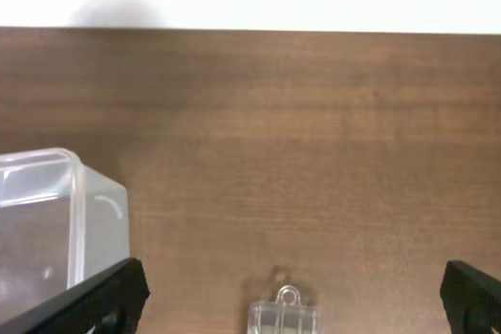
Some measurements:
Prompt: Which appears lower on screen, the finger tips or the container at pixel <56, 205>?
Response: In the photo, the finger tips appear lower than the container at pixel <56, 205>.

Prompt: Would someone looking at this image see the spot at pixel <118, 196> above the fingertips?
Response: Yes.

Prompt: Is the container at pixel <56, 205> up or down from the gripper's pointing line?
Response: The gripper should go down.

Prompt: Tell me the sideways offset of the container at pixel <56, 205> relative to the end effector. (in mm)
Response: 263 millimetres to the left.

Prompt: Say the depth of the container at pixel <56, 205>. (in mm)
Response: I'd estimate 343 millimetres.

